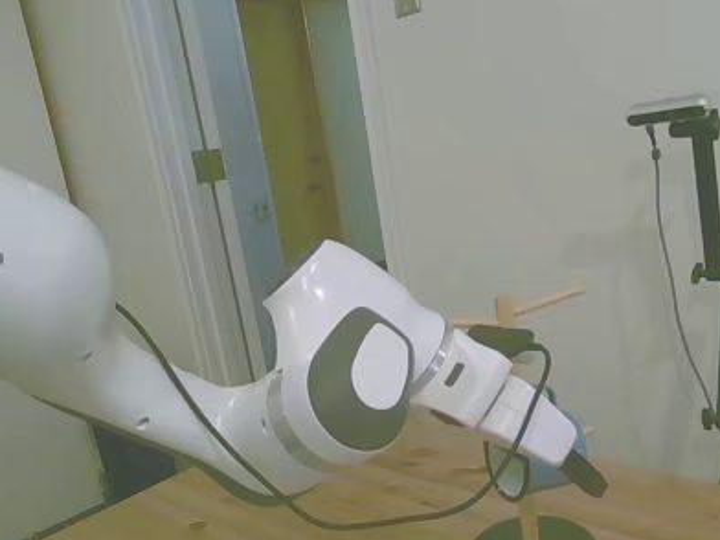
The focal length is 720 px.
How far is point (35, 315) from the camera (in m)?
0.388
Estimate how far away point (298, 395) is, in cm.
49.8
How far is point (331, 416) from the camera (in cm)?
49.0
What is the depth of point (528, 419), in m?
0.566
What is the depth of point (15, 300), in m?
0.380
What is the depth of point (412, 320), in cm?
58.3
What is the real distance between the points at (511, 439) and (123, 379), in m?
0.287
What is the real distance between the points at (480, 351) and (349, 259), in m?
0.126
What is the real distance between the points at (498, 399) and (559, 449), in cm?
6.3
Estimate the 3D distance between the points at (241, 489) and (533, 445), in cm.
23.2
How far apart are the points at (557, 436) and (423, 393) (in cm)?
11.3
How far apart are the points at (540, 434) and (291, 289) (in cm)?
22.3
